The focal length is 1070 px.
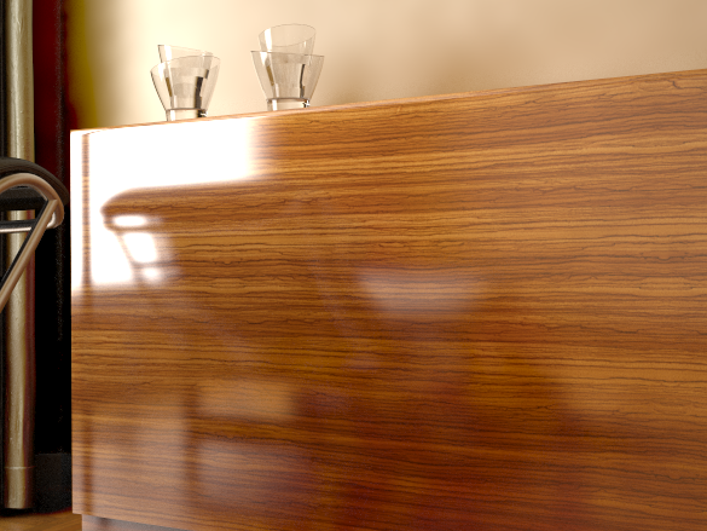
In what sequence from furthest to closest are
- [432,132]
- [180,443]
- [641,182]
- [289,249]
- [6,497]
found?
[6,497]
[180,443]
[289,249]
[432,132]
[641,182]

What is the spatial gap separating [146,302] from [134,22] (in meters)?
0.92

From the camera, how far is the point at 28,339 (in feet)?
8.62

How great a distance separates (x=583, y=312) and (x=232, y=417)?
2.39 feet

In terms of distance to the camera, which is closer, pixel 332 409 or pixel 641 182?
pixel 641 182

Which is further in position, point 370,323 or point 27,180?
point 370,323

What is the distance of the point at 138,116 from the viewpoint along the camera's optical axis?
2755 millimetres

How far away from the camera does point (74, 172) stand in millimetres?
2278

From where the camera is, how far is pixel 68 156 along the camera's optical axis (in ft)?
9.44

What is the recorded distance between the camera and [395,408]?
1.92 m

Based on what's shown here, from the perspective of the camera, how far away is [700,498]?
1.67m

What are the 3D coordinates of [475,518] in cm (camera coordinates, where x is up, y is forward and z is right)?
(-42, 185, 20)

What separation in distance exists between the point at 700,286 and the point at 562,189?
26cm

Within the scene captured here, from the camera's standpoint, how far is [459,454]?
1.86 meters

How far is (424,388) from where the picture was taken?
1.89m

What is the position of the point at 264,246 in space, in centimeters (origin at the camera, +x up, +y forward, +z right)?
(4, 205, -17)

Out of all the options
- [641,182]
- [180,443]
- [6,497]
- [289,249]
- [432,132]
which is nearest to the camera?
[641,182]

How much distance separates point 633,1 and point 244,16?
0.95m

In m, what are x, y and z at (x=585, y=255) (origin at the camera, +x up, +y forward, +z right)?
(0.02, 1.74, 0.37)

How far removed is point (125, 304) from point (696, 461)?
3.78ft

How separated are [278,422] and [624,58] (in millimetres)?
992

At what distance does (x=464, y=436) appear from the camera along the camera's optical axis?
6.10 ft

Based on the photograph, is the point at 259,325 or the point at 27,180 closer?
the point at 27,180
